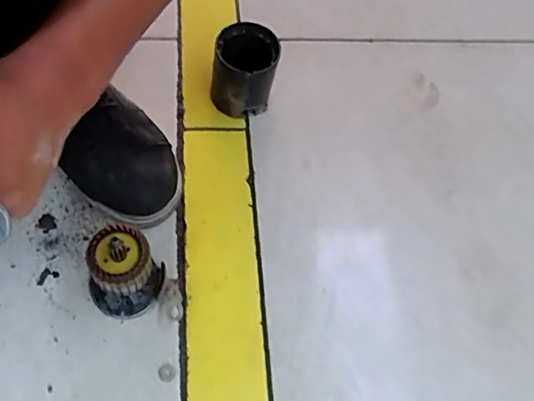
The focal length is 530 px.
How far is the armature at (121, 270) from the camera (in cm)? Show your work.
Edges: (125, 224), (125, 318)
Actual span ≈ 8.3 cm
Span in the image = 318 - 224 = 94 px
Distance from the camera = focal length · actual span / span in the image = 530 · 8.3 / 94 = 46.8 cm
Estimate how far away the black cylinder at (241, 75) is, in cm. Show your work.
Edges: (242, 22), (242, 118)
Actual span ≈ 10.7 cm
Span in the image = 118 - 22 = 96 px
Distance from the camera = focal length · actual span / span in the image = 530 · 10.7 / 96 = 59.1 cm
